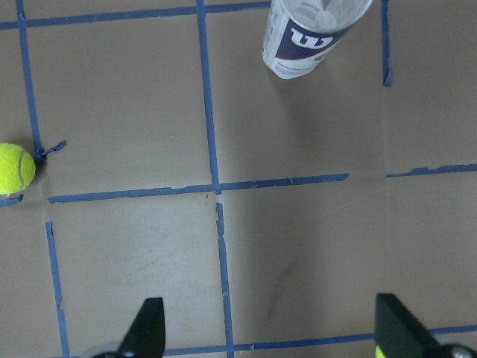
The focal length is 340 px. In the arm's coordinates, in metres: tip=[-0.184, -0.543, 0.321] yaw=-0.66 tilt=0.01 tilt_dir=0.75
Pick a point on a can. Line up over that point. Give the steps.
Can: at (305, 29)
Where the gripper would land: (249, 199)
Error right in the picture ≈ 0.041 m
Error up in the picture ≈ 0.164 m
Picture right, in the arm's axes = (cos(yaw), sin(yaw)) = (cos(-0.66), sin(-0.66)) = (0.790, -0.613)
Picture up, in the arm's axes = (-sin(yaw), cos(yaw)) = (0.613, 0.790)
Move = error right × picture right + error up × picture up = 0.041 × (0.790, -0.613) + 0.164 × (0.613, 0.790) = (0.133, 0.104) m
Goal = tip + move = (-0.184, -0.543) + (0.133, 0.104) = (-0.051, -0.439) m
Length of the move = √(0.133² + 0.104²) = 0.169 m
Already lined up (within 0.02 m)? 0.169 ≥ 0.02, so no
